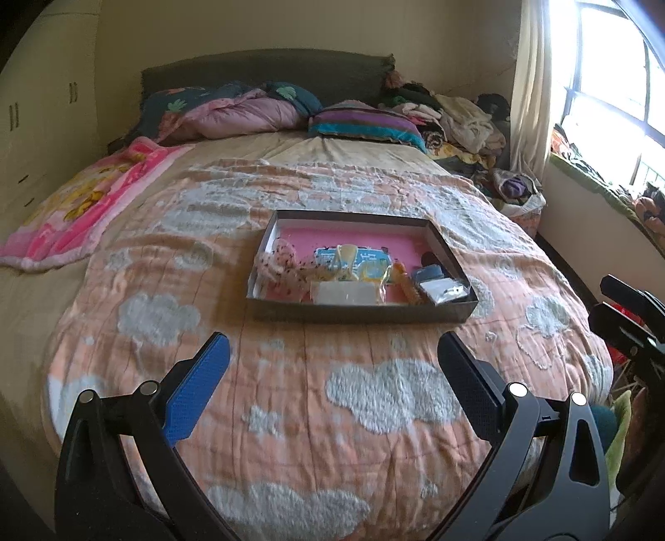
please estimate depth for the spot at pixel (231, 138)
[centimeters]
112.0 cm
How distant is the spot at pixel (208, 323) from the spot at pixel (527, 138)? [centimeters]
211.6 cm
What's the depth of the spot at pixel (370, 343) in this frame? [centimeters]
29.2 cm
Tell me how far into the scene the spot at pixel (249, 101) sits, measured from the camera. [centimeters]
110.8 cm
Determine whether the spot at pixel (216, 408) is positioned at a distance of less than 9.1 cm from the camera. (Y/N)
N
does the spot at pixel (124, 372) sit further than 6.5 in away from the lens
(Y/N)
Y
